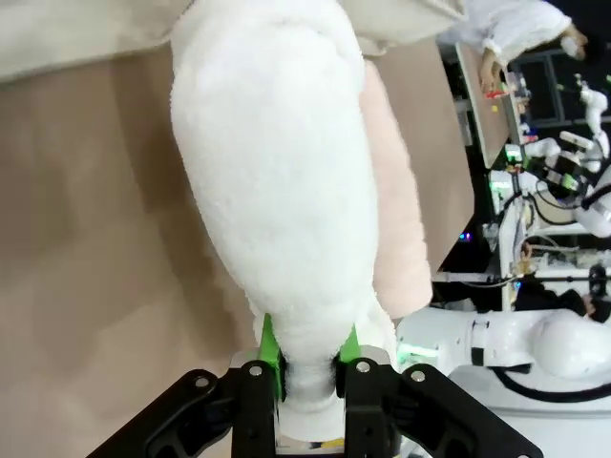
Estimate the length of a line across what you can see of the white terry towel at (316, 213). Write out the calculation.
Physical span ≈ 6.5 cm
Edges: (206, 226), (377, 207)
Apparent span = sqrt((377 - 206)^2 + (226 - 207)^2) = 172 px
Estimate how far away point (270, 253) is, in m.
0.120
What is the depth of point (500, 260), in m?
1.553
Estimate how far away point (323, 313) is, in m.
0.129
